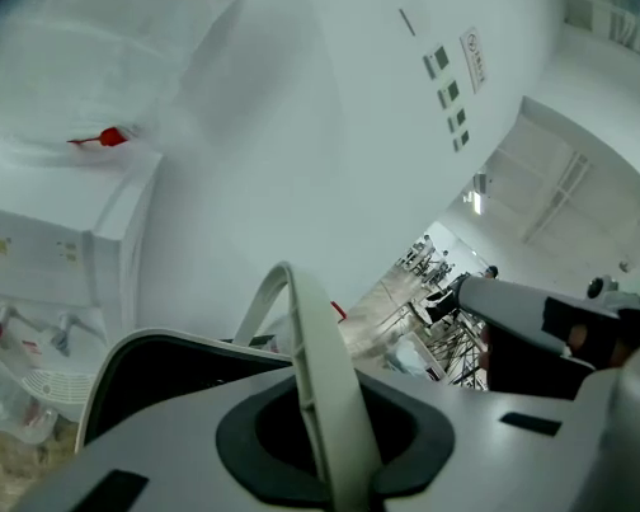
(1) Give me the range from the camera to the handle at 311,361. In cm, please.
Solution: Somewhere near 7.5 cm.
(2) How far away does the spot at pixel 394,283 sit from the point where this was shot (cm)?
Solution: Depth: 351.1 cm.
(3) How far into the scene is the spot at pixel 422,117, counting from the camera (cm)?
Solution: It's about 47.9 cm away.
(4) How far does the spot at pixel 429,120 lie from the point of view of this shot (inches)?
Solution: The depth is 19.5 in.
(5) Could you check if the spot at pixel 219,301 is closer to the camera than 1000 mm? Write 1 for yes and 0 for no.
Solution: 1
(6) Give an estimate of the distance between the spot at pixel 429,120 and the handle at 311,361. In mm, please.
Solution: About 733 mm apart.
